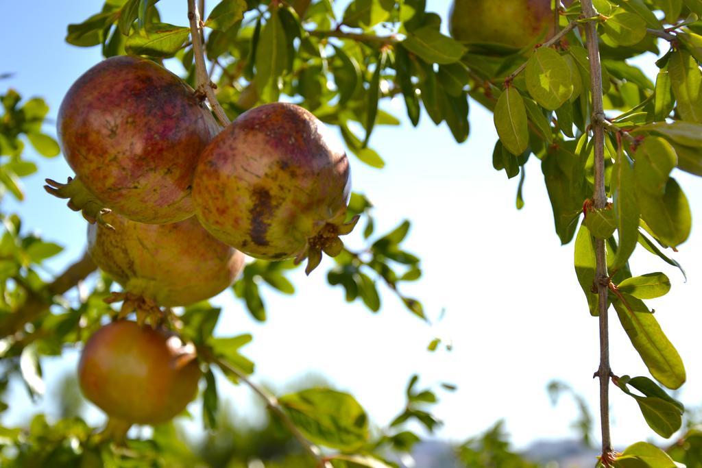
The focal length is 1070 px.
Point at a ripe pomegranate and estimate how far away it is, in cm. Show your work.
Position in the image: (275, 185)
Edge pixels: (221, 133), (341, 249)
Span in the image = sqrt((341 - 221)^2 + (249 - 133)^2) = 167 px
Physical span ≈ 9.3 cm
Distance from the camera = focal length * physical span / span in the image = 1070 * 9.3 / 167 = 59.6 cm
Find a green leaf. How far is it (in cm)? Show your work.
Position in the image: (624, 210)
Edge pixels: (622, 152), (624, 263)
Span in the image = sqrt((624 - 622)^2 + (263 - 152)^2) = 111 px
Physical span ≈ 5.6 cm
Distance from the camera = focal length * physical span / span in the image = 1070 * 5.6 / 111 = 54.0 cm
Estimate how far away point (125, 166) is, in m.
0.62
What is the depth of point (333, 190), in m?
0.61
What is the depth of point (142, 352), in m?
0.88
